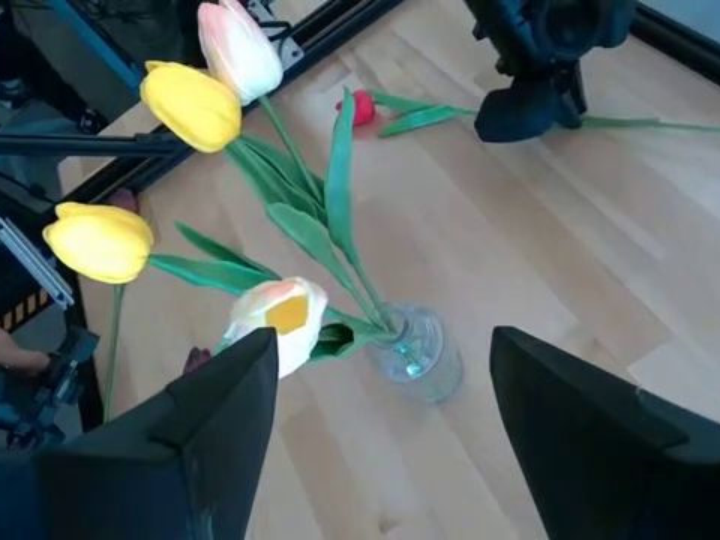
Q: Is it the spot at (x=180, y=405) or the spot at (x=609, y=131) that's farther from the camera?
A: The spot at (x=609, y=131).
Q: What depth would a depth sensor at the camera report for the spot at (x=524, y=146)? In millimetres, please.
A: Around 501 mm.
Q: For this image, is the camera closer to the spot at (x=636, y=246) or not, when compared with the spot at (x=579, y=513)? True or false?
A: False.
